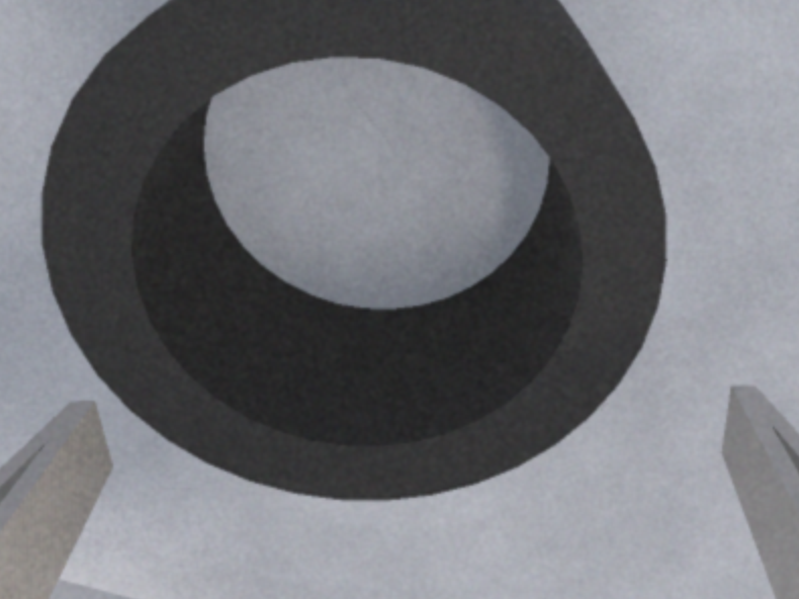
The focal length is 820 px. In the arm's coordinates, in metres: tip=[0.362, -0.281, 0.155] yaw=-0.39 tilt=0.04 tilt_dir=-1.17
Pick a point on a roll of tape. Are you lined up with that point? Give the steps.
Roll of tape: pixel (302, 353)
Where the gripper would land: (421, 229)
Error right in the image ≈ -0.025 m
Error up in the image ≈ -0.017 m
Image right, in the arm's axes = (cos(yaw), sin(yaw)) = (cos(-0.39), sin(-0.39)) = (0.925, -0.380)
Image up, in the arm's axes = (-sin(yaw), cos(yaw)) = (0.380, 0.925)
Move = error right × image right + error up × image up = -0.025 × (0.925, -0.380) + (-0.017) × (0.380, 0.925) = (-0.030, -0.006) m
New position = tip + move = (0.362, -0.281) + (-0.030, -0.006) = (0.332, -0.287) m
Length of the move = √((-0.030)² + (-0.006)²) = 0.031 m
Lined up (within 0.02 m)? 0.031 ≥ 0.02, so no
